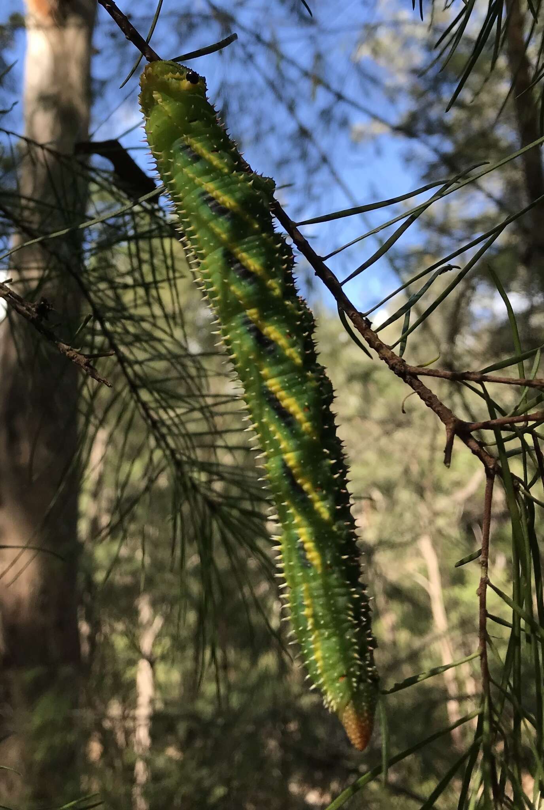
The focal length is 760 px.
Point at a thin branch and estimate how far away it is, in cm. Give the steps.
Pixel: (384, 350)
Endpoints: (272, 207), (490, 471)
Span in the image = √((490 - 272)² + (471 - 207)²) = 342 px
Real span ≈ 5.5 cm
Depth = focal length × real span / span in the image = 760 × 5.5 / 342 = 12.2 cm
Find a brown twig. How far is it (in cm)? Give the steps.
Pixel: (484, 583)
Endpoints: (486, 697), (487, 471)
Span in the image = √((487 - 486)² + (697 - 471)²) = 226 px
Real span ≈ 3.5 cm
Depth = focal length × real span / span in the image = 760 × 3.5 / 226 = 11.8 cm
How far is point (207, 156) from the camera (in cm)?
13.1
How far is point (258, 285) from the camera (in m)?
0.13
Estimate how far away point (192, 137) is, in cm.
13.1
